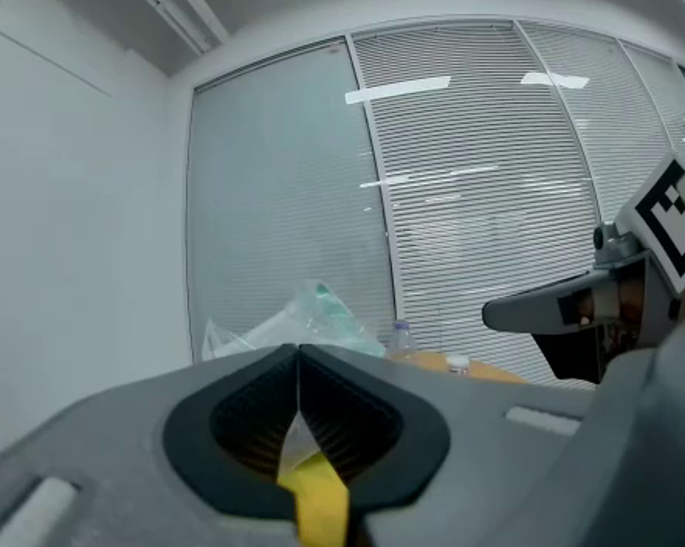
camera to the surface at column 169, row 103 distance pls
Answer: Around 110.1 cm.
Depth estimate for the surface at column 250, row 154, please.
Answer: Approximately 107.0 cm.
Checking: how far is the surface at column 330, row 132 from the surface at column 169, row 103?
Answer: Best guess: 129.5 cm.
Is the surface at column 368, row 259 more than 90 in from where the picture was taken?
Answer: no
